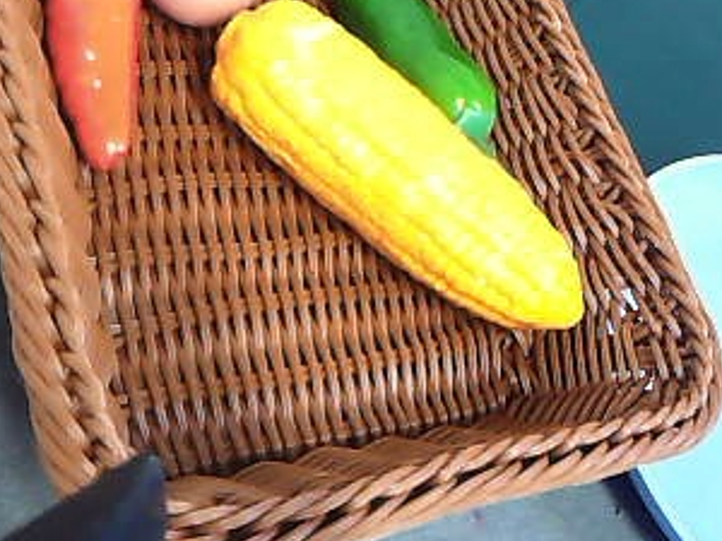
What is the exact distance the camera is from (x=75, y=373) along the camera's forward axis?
246 millimetres

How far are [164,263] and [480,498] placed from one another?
116 mm

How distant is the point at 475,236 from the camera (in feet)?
1.055

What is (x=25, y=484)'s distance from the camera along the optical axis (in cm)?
29.4

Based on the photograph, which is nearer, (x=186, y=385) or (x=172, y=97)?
(x=186, y=385)

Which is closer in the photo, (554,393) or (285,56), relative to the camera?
(285,56)

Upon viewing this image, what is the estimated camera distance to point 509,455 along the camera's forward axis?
28.2 centimetres

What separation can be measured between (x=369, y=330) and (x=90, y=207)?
3.56 inches

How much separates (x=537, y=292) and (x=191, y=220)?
10.7 centimetres

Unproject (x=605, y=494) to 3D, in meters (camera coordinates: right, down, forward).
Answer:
(0.081, 0.075, 0.362)

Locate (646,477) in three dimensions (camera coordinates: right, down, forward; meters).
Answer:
(0.093, 0.068, 0.353)

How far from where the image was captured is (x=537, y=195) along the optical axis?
0.363 meters

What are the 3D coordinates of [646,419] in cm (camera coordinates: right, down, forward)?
(8.0, 4.2, 30.4)

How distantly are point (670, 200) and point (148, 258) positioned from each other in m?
0.203

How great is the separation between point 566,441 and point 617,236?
0.276 feet

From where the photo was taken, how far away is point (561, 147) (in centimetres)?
36.1

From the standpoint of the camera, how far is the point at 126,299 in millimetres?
317

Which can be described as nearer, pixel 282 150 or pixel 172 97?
pixel 282 150

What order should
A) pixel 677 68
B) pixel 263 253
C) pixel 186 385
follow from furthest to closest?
pixel 677 68
pixel 263 253
pixel 186 385

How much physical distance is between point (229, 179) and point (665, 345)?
0.146 metres

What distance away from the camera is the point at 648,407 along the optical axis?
0.315m

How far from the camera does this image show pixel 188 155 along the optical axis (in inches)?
13.63

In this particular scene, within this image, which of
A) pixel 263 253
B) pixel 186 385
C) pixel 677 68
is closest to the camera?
pixel 186 385
